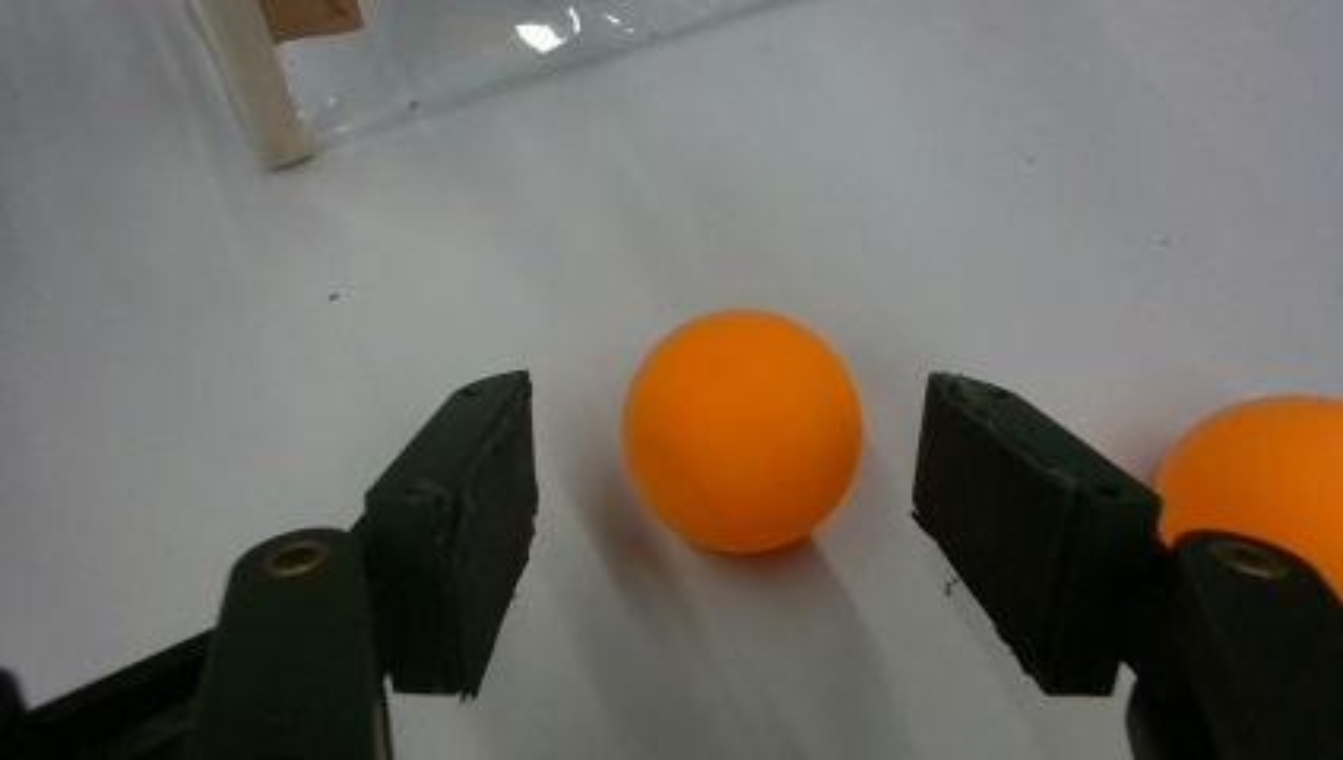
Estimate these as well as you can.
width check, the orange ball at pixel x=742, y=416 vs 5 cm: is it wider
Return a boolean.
False
